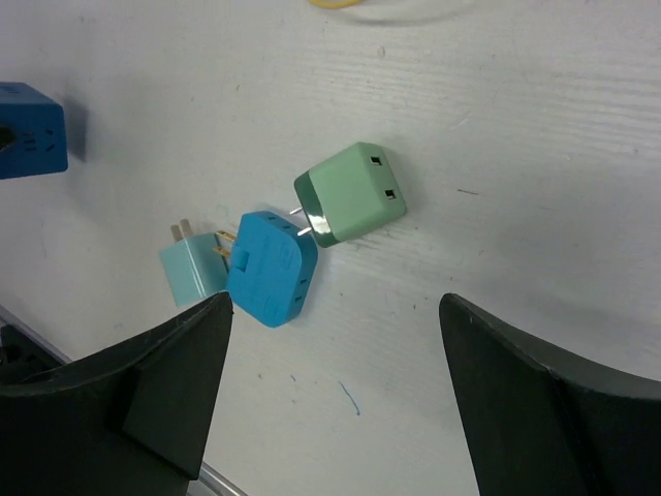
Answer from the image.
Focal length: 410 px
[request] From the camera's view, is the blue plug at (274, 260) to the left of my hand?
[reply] yes
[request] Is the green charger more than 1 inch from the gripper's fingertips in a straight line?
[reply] yes
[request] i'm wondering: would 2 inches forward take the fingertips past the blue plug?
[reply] no
